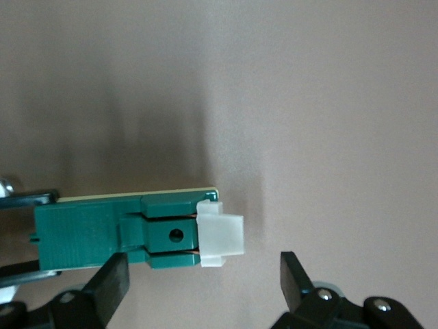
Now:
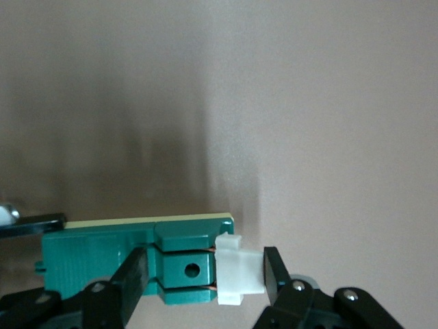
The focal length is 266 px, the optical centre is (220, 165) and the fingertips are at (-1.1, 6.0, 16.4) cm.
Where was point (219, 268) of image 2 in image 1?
[201, 232]
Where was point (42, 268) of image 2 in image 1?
[35, 238]
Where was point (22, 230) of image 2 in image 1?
[17, 202]
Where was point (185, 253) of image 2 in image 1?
[169, 220]
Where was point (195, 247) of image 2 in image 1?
[178, 213]
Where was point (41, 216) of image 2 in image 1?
[35, 191]
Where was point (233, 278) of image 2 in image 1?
[214, 241]
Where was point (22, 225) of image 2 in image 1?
[15, 197]
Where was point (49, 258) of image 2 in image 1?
[42, 228]
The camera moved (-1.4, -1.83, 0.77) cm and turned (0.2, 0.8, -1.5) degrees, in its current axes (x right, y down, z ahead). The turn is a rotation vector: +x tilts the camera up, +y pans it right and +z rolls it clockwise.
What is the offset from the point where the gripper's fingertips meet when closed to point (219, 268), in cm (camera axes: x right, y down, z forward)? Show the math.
Same point in image 1: (201, 232)
Lens distortion: small
Without the rotation = (201, 232) rotated by (-0.2, -0.8, 1.5) degrees = (195, 232)
Disparity in y = 232 - 268 = -36 px
Pixels from centre = 232 - 165 = 67 px
Depth = (focal length * move down - pixels from centre * move ahead) / disparity = (266 * (-1.83) - 67 * 0.77) / (-36) = (-486.78 - 51.59) / (-36) = -538.37 / (-36) = 15.0 cm
Right of the camera = (x - centre x) * depth / focal length = (219 - 220) * 15.0 / 266 = -0.1 cm
Down from the camera = (y - centre y) * depth / focal length = (268 - 165) * 15.0 / 266 = 5.8 cm
From the fingertips = (right, down, depth) - fingertips = (-0.1, 5.8, 15.0) - (-1.1, 6.0, 16.4) = (1.0, -0.2, -1.4) cm
Between the fingers? yes
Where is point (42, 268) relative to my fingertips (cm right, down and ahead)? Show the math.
Same point in image 1: (35, 238)
Lens distortion: small
Without the rotation = (35, 238) rotated by (-0.2, -0.8, 1.5) degrees = (27, 235)
Disparity in y = 235 - 268 = -33 px
Pixels from centre = 235 - 165 = 70 px
Depth = (focal length * move down - pixels from centre * move ahead) / disparity = (266 * (-1.83) - 70 * 0.77) / (-33) = (-486.78 - 53.9) / (-33) = -540.68 / (-33) = 16.4 cm
Right of the camera: about -11.2 cm
Down from the camera: about 6.4 cm
From the fingertips = (right, down, depth) - fingertips = (-11.2, 6.4, 16.4) - (-1.1, 6.0, 16.4) = (-10.1, 0.4, 0.0) cm
Between the fingers? no
